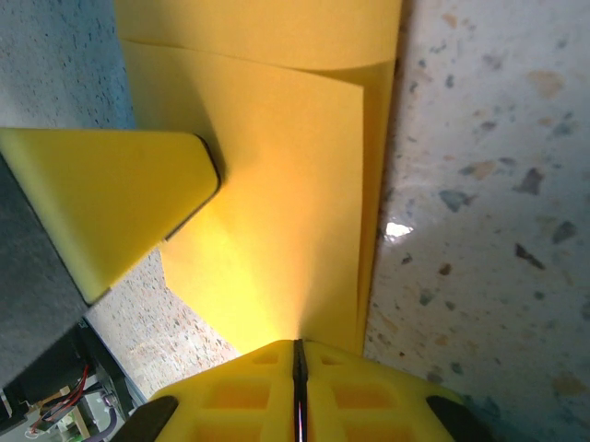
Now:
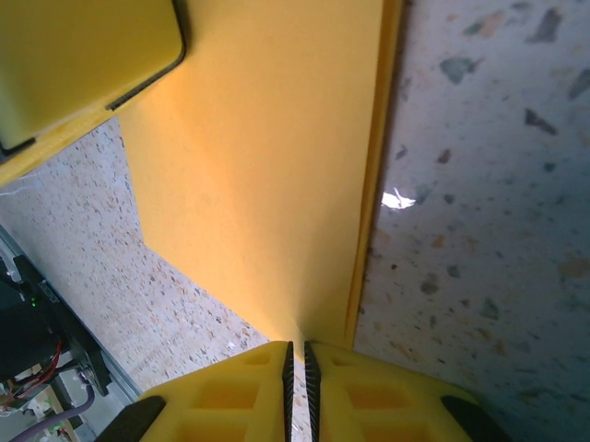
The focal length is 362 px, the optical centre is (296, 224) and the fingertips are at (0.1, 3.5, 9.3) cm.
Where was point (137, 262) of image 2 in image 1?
[163, 306]
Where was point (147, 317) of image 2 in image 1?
[170, 356]
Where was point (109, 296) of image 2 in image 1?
[135, 330]
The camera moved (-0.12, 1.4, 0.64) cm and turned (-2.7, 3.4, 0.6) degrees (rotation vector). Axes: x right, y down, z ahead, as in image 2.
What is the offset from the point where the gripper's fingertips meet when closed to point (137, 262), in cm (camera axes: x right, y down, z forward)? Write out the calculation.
Same point in image 1: (163, 306)
Lens distortion: small
Corrected for the turn = (163, 306) rotated by (2.7, -3.4, -0.6) degrees = (140, 291)
Shift in y = 291 - 262 = 29 px
Pixels from centre = 291 - 224 = 67 px
Depth = (focal length * move down - pixels from centre * move ahead) / shift = (362 * 1.4 - 67 * 0.64) / 29 = (506.8 - 42.88) / 29 = 463.92 / 29 = 16.0 cm
Right of the camera = (x - centre x) * depth / focal length = (137 - 296) * 16.0 / 362 = -7.0 cm
Down from the camera = (y - centre y) * depth / focal length = (262 - 224) * 16.0 / 362 = 1.7 cm
From the fingertips = (right, down, depth) - fingertips = (-7.0, 1.7, 16.0) - (0.1, 3.5, 9.3) = (-7.1, -1.8, 6.7) cm
If I closed now, would that point be between the fingertips? no
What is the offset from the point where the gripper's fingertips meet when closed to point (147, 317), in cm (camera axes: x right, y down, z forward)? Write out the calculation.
Same point in image 1: (170, 356)
Lens distortion: small
Corrected for the turn = (170, 356) rotated by (2.7, -3.4, -0.6) degrees = (149, 341)
Shift in y = 341 - 317 = 24 px
Pixels from centre = 341 - 224 = 117 px
Depth = (focal length * move down - pixels from centre * move ahead) / shift = (362 * 1.4 - 117 * 0.64) / 24 = (506.8 - 74.88) / 24 = 431.92 / 24 = 18.0 cm
Right of the camera = (x - centre x) * depth / focal length = (147 - 296) * 18.0 / 362 = -7.4 cm
Down from the camera = (y - centre y) * depth / focal length = (317 - 224) * 18.0 / 362 = 4.6 cm
From the fingertips = (right, down, depth) - fingertips = (-7.4, 4.6, 18.0) - (0.1, 3.5, 9.3) = (-7.5, 1.1, 8.7) cm
If I closed now, would that point be between the fingertips? no
